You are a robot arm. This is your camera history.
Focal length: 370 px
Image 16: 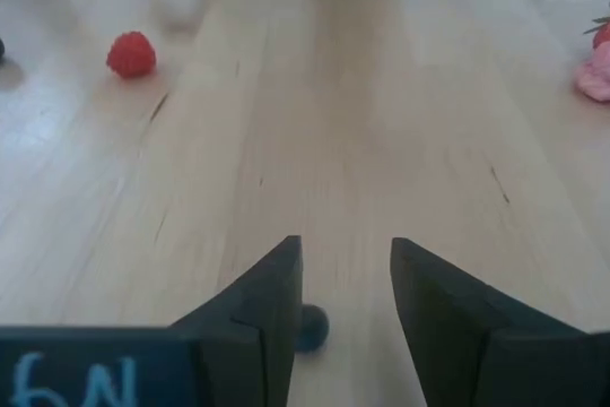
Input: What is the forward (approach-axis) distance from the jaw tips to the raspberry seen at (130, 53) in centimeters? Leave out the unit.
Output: 13.0
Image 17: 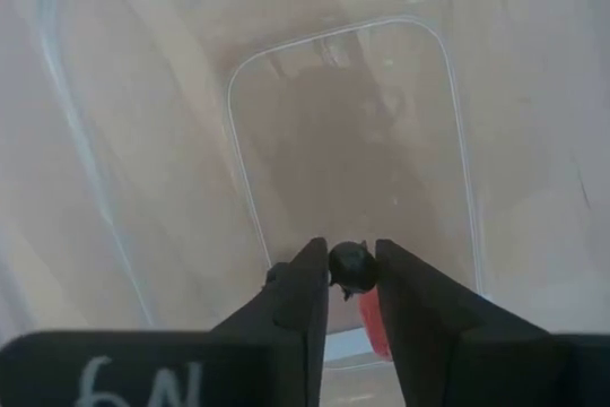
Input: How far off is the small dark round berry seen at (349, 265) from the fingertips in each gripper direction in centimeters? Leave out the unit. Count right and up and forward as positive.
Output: (0.0, 0.4, -0.7)
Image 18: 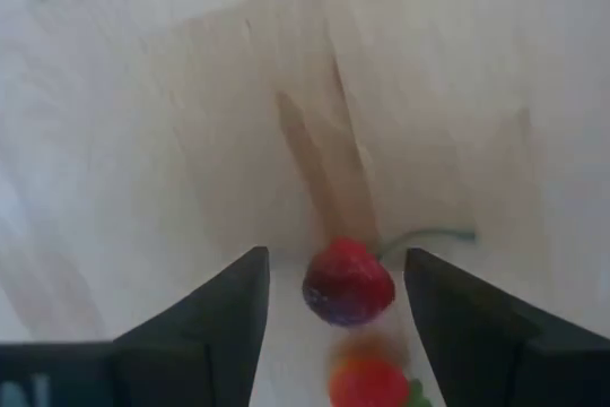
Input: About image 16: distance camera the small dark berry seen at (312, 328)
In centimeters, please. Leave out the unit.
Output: 11.6
